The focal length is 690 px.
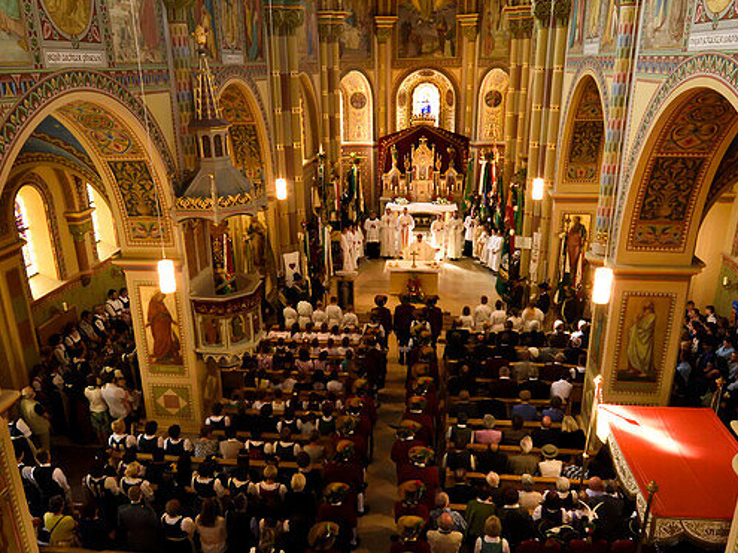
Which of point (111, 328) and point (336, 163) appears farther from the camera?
point (336, 163)

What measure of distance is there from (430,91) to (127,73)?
90.7ft

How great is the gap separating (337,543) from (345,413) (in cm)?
338

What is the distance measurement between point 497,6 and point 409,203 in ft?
32.0

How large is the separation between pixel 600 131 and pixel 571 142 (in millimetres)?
681

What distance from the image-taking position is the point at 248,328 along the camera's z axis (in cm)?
1258

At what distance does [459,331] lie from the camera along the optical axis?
14971 millimetres

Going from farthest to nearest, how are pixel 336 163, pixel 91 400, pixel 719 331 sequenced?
pixel 336 163, pixel 719 331, pixel 91 400

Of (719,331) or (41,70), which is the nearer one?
(41,70)

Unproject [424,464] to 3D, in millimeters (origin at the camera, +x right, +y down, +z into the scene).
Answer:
(785, 2767, 9957)

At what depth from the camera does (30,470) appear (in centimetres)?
1001

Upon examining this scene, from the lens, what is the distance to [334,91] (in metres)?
26.8

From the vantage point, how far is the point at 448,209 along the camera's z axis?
29.4 meters

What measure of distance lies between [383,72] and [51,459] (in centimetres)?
2712

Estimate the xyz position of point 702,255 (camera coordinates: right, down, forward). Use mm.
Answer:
(8573, -472, 18175)

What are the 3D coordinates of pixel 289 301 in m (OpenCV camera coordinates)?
(-2.17, 0.74, 18.65)

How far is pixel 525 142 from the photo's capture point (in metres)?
23.2

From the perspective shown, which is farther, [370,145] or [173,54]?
[370,145]

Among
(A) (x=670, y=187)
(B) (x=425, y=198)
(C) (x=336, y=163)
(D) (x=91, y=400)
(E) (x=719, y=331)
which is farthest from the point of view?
(B) (x=425, y=198)

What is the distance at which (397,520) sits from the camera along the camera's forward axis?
8.88 m

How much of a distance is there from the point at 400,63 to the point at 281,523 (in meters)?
29.6

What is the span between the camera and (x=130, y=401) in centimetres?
1258

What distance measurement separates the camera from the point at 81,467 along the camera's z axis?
12473mm
